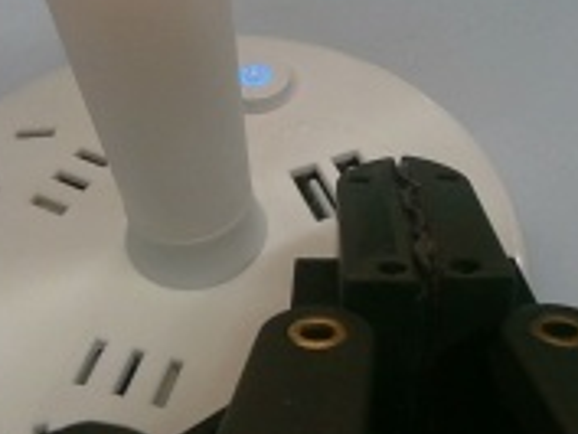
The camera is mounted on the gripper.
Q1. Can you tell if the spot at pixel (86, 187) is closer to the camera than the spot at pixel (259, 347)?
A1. no

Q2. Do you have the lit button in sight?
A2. yes

